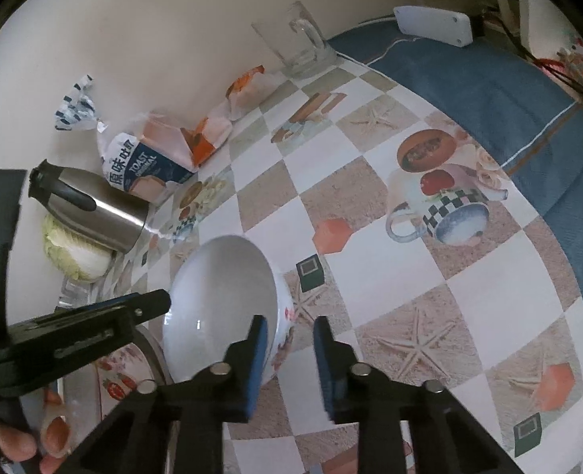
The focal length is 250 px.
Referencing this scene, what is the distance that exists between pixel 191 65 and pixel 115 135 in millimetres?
174

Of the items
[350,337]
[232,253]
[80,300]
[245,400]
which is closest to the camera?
[245,400]

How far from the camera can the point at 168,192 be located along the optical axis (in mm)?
384

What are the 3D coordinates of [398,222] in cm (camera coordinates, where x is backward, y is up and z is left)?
(-15.9, 1.1, -7.4)

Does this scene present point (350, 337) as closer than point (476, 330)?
No

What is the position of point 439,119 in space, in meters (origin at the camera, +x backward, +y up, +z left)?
(-0.167, 0.105, -0.127)

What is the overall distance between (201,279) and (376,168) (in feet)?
0.55

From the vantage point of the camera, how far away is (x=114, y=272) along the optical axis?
0.45 metres

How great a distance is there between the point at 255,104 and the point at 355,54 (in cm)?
17.3

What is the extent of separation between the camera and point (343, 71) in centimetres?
27.1

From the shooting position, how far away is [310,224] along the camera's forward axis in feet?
0.65

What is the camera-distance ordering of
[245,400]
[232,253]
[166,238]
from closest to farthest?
[245,400] → [232,253] → [166,238]

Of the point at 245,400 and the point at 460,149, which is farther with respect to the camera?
the point at 460,149

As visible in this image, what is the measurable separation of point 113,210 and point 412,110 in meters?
0.50

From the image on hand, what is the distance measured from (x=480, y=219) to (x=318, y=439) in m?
0.18

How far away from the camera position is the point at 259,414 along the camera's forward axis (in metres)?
0.15

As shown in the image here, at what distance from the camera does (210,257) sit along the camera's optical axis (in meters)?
0.18

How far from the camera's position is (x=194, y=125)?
16.35 inches

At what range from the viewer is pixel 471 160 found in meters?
0.14

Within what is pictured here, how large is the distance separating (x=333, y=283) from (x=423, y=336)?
0.238ft

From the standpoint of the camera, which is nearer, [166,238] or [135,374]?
[135,374]

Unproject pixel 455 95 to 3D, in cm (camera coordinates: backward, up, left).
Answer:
(-16.5, 13.8, -15.5)

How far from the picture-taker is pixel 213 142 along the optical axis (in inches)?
13.21
